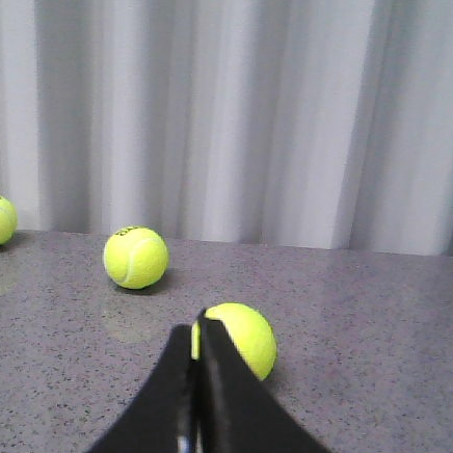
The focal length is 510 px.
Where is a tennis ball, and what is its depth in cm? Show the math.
Pixel: (135, 257)
Edges: (103, 257), (167, 257)
Span in pixels = 167 - 103 = 64 px
Actual span ≈ 6.7 cm
Distance from the camera = focal length * actual span / span in pixels = 510 * 6.7 / 64 = 53.4 cm
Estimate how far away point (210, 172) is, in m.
0.678
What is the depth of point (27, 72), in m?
0.617
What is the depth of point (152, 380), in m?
0.087
